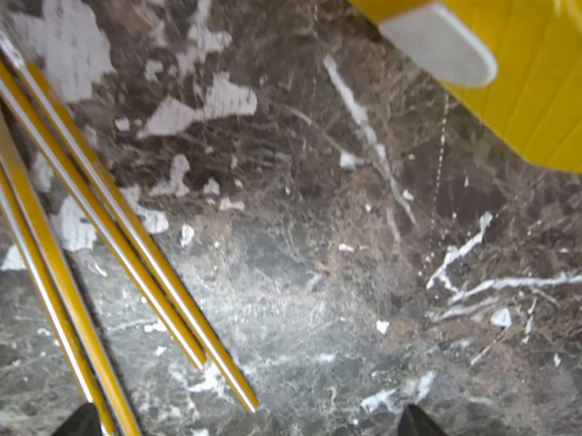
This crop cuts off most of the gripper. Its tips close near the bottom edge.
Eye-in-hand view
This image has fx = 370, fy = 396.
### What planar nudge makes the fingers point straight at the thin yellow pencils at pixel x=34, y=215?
83mm to the left, then 24mm up

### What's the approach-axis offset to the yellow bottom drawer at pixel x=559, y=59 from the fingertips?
53mm

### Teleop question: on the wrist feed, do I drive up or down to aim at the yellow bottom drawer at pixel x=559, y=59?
up

